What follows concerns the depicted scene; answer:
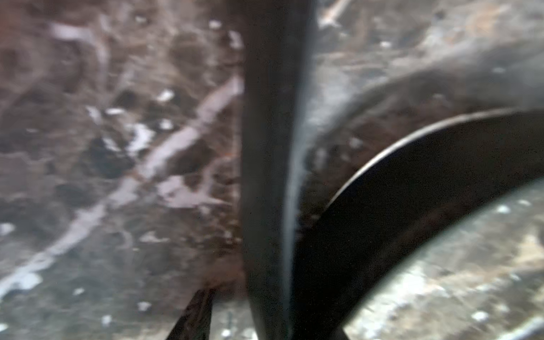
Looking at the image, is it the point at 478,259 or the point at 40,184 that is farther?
the point at 478,259

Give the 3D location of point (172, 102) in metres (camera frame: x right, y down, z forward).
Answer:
(-0.031, -0.019, 0.071)

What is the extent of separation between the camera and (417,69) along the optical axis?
0.263 feet

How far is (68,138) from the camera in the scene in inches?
2.75

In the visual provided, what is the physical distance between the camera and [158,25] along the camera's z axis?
0.212ft

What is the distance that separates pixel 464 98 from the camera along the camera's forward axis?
0.281ft

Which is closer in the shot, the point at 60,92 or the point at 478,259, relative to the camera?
the point at 60,92

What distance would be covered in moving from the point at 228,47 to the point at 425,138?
0.07 metres

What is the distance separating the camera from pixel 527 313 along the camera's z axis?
0.414 ft

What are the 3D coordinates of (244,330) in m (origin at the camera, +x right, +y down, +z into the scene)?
(-0.013, 0.065, 0.105)

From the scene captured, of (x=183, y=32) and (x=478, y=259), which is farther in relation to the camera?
(x=478, y=259)

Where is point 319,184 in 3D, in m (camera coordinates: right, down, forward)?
(0.016, 0.005, 0.088)

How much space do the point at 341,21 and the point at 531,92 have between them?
0.238ft

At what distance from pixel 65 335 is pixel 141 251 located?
0.166 ft

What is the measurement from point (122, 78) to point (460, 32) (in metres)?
0.10

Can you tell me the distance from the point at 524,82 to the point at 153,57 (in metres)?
0.12

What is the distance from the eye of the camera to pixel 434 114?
0.282 feet

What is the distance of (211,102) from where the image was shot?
0.240 ft

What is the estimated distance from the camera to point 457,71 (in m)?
0.08

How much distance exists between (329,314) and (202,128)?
0.225 feet

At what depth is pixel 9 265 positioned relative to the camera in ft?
0.26
